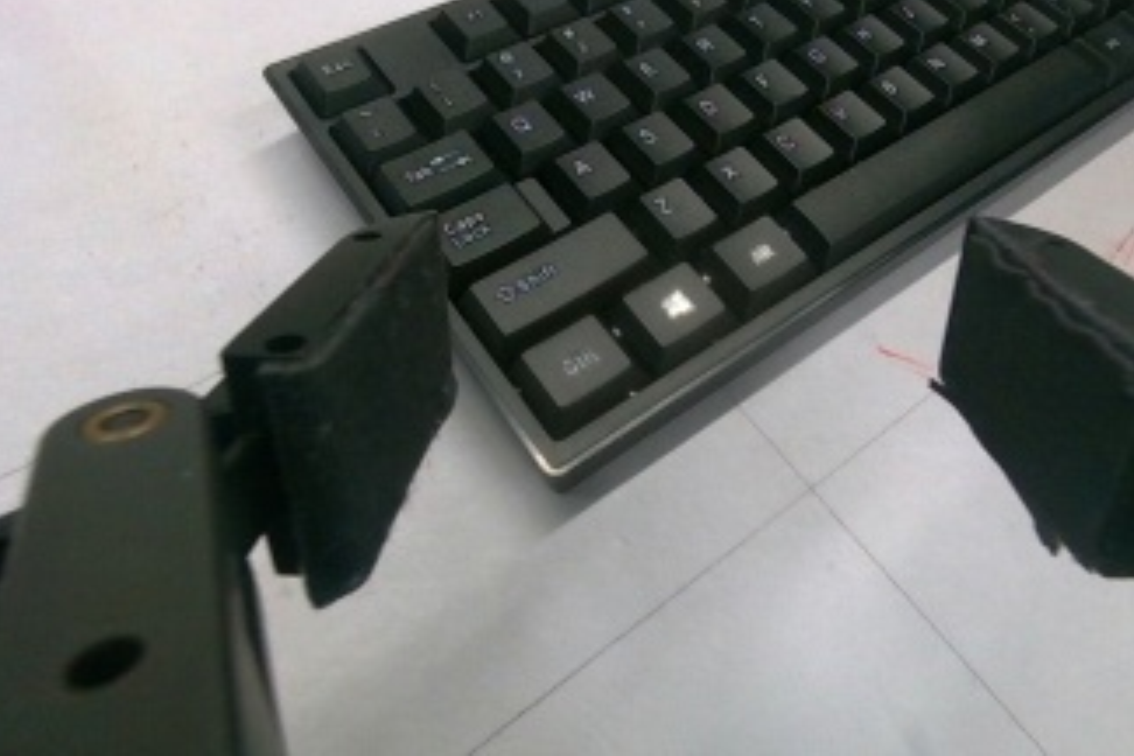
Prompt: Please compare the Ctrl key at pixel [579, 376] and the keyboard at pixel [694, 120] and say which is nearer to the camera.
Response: the Ctrl key

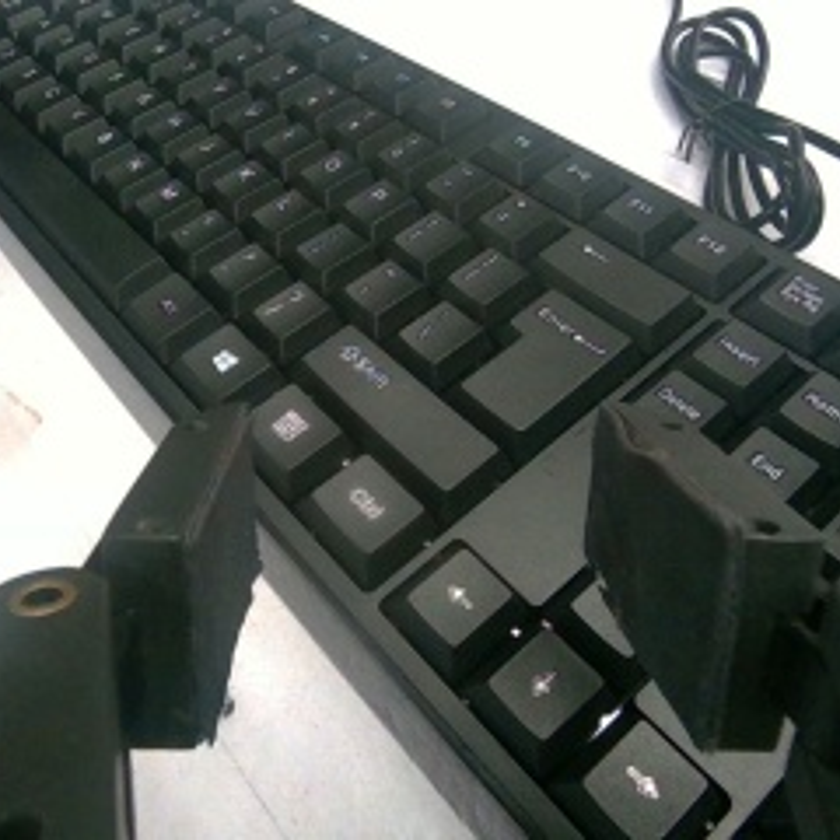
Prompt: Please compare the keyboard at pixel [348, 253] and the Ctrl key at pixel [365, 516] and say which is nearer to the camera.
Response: the Ctrl key

